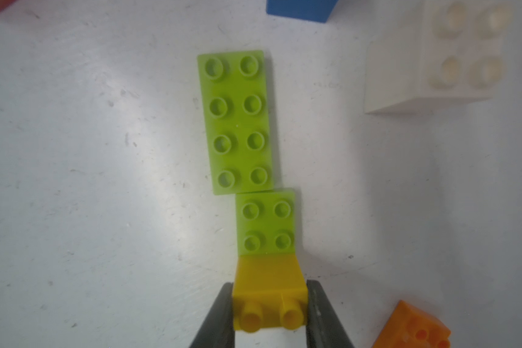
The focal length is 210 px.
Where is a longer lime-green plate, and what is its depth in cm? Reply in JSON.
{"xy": [238, 121], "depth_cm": 9.7}
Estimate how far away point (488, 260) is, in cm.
12.6
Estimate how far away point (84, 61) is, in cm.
9.6
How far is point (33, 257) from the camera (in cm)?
10.8
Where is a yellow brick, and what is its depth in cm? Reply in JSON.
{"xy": [269, 294], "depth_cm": 8.3}
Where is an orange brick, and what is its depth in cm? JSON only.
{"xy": [413, 329], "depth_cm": 11.9}
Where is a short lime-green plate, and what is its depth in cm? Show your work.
Location: (267, 223)
Edge pixels: (264, 191), (267, 254)
Span in pixels = √((267 − 264)² + (254 − 191)²) = 63 px
Real span ≈ 3.2 cm
Distance = focal length × real span ÷ span in pixels = 210 × 3.2 ÷ 63 = 10.7 cm
